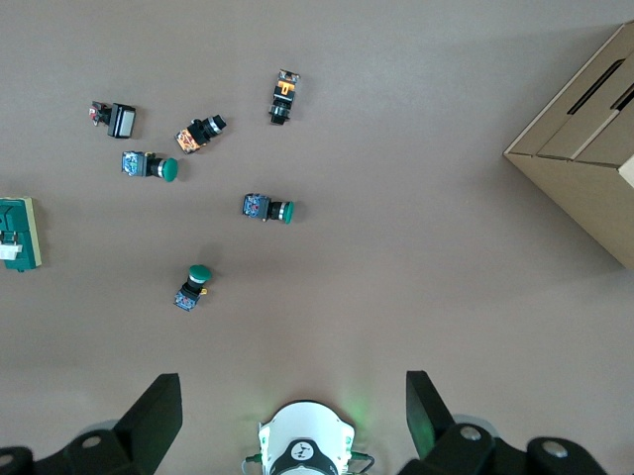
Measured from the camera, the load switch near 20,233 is sixty-three centimetres away.
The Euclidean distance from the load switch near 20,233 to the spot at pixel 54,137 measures seventeen centimetres.
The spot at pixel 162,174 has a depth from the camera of sixty centimetres.
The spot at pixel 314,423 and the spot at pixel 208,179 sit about forty-eight centimetres from each other.
